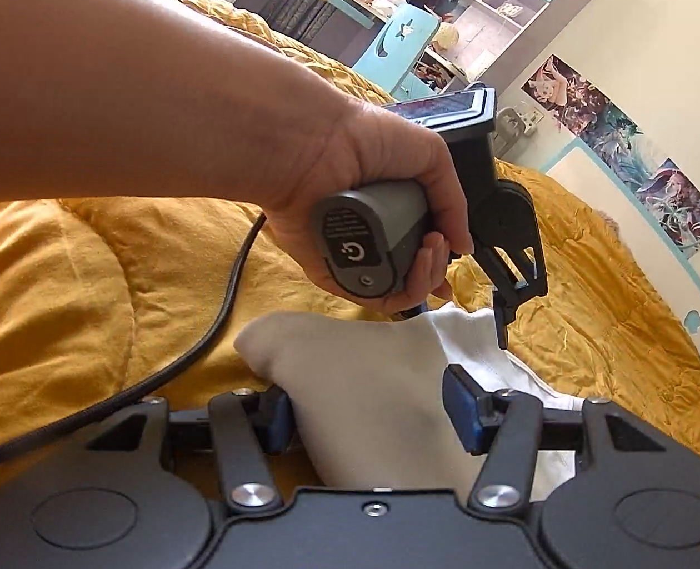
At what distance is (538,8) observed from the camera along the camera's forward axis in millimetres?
1592

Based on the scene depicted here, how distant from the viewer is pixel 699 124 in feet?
4.40

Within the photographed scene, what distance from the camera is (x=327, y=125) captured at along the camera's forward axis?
14.2 cm

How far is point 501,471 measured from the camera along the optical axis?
61 mm

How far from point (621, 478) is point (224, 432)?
2.88 inches

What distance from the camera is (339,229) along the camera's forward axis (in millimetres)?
152

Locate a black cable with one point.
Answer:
(190, 358)

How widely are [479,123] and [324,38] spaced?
2715 mm

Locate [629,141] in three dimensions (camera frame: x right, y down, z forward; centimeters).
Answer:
(134.9, -69.5, 159.2)

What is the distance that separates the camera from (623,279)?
130.7 centimetres

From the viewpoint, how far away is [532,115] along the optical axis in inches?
74.78

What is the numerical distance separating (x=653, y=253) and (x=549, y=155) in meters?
0.72

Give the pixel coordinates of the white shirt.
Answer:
(368, 364)

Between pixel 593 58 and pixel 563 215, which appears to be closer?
pixel 563 215

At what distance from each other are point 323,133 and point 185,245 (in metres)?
0.08

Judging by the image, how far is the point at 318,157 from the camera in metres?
0.15

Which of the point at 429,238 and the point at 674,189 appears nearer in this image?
the point at 429,238

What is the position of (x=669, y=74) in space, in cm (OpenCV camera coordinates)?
(157.0, -105.0, 140.2)
